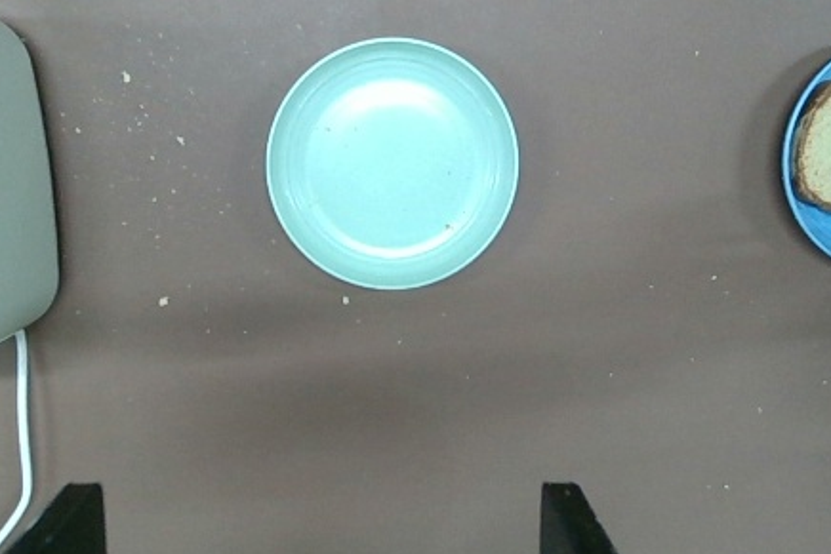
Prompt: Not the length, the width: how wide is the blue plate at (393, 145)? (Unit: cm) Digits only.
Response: 19.8

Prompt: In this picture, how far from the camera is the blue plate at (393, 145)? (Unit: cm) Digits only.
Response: 59.7

